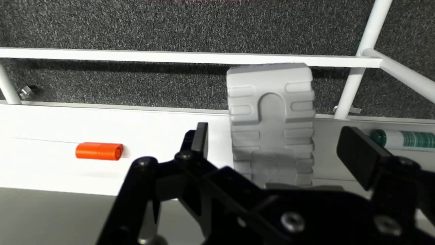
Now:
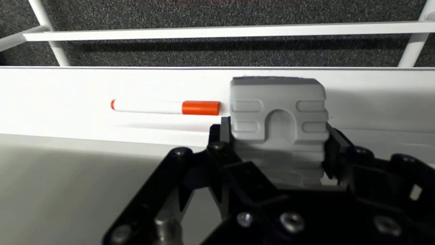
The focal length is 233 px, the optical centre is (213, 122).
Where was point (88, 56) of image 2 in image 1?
[33, 74]
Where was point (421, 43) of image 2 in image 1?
[360, 75]
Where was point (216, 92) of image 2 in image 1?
[118, 134]
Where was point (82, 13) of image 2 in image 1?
[27, 29]
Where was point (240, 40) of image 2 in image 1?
[195, 64]
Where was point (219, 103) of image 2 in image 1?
[120, 146]
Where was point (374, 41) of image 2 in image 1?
[321, 70]
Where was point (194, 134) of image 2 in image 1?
[94, 180]
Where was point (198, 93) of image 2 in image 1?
[98, 135]
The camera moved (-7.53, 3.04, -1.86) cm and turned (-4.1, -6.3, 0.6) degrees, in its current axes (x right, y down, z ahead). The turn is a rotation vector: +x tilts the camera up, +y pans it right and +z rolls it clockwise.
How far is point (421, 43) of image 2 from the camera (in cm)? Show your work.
In image 1: (360, 75)
Lens distortion: small
Without the rotation = (360, 75) rotated by (4.1, 6.3, -0.6) degrees = (401, 51)
Disparity in x = 401 − 421 = -20 px
Pixels from centre = 401 − 213 = 188 px
Depth = (focal length × move right − pixels from centre × move ahead) ÷ disparity = (233 × (-7.53) − 188 × (-1.86)) ÷ (-20) = (-1754.49 − (-349.68)) ÷ (-20) = -1404.81 ÷ (-20) = 70.2 cm
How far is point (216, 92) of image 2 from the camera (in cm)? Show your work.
In image 1: (118, 134)
Lens distortion: small
Without the rotation = (118, 134) rotated by (4.1, 6.3, -0.6) degrees = (147, 118)
Disparity in x = 147 − 216 = -69 px
Pixels from centre = 147 − 213 = -66 px
Depth = (focal length × move right − pixels from centre × move ahead) ÷ disparity = (233 × (-7.53) − (-66) × (-1.86)) ÷ (-69) = (-1754.49 − 122.76) ÷ (-69) = -1877.25 ÷ (-69) = 27.2 cm
